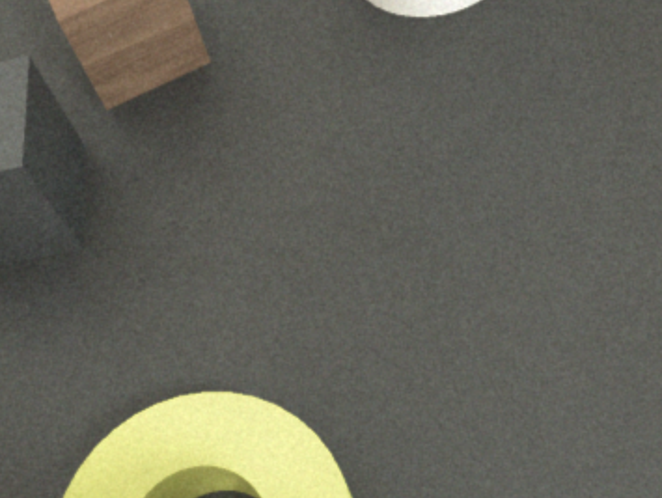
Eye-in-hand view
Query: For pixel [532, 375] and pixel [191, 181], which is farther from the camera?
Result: pixel [191, 181]
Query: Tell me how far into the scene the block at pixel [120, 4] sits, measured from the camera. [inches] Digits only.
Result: 9.8
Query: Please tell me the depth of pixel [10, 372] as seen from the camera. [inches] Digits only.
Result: 8.9
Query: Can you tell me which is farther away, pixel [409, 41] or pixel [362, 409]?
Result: pixel [409, 41]
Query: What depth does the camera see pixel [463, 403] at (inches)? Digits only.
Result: 8.0
